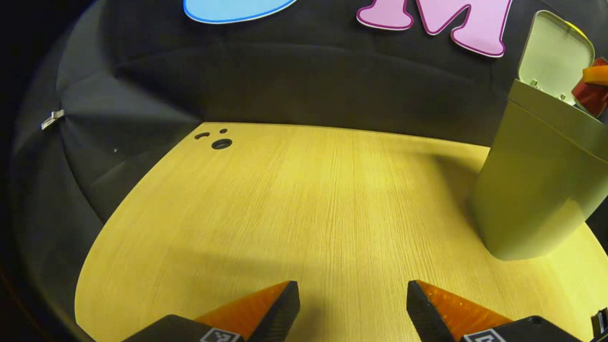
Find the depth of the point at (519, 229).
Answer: About 8.3 in
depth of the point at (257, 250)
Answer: About 12.5 in
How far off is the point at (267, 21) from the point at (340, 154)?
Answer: About 16.0 in
